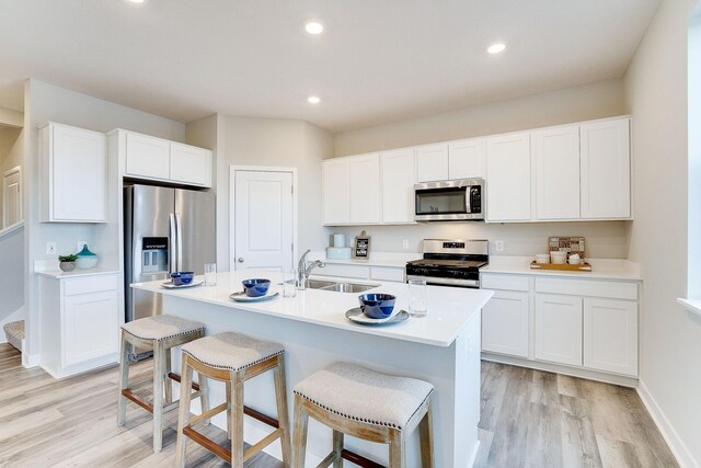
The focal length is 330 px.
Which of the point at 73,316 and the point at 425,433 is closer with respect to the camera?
the point at 425,433

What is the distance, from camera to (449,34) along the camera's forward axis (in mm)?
2480

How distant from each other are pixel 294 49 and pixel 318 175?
2060mm

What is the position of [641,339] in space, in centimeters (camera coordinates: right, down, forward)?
(228, 82, 262)

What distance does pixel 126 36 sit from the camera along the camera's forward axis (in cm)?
250

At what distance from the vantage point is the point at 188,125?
14.6 feet

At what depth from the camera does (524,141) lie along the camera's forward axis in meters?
3.33

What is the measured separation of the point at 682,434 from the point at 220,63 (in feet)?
13.4

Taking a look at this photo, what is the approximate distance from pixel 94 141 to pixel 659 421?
17.0ft

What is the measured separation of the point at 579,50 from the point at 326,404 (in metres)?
3.23

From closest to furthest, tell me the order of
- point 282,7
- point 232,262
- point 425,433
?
point 425,433
point 282,7
point 232,262

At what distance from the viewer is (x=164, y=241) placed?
11.7 feet

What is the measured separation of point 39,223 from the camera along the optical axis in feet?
10.6

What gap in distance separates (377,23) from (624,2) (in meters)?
1.59

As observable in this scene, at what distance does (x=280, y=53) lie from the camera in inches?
108

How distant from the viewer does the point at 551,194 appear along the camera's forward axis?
3.22 meters

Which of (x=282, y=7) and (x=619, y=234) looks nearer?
(x=282, y=7)

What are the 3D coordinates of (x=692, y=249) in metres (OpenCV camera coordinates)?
(1.84, 0.08, 1.79)

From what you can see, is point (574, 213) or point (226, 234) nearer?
point (574, 213)

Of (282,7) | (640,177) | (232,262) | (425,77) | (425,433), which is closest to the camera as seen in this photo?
(425,433)

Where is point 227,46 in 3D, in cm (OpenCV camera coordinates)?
(-98, -148, 265)

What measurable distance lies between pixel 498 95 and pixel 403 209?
5.24 feet

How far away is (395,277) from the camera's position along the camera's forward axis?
3826mm
